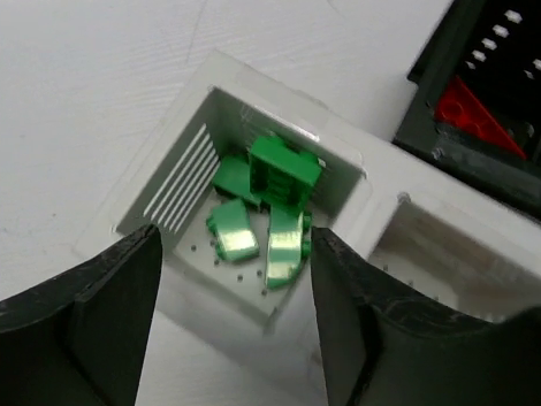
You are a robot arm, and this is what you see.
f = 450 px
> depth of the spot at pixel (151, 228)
Estimated at 6 inches.
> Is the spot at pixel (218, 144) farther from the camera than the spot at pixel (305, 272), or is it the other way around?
The spot at pixel (218, 144), by depth.
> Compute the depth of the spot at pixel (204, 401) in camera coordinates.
Close to 11 inches.
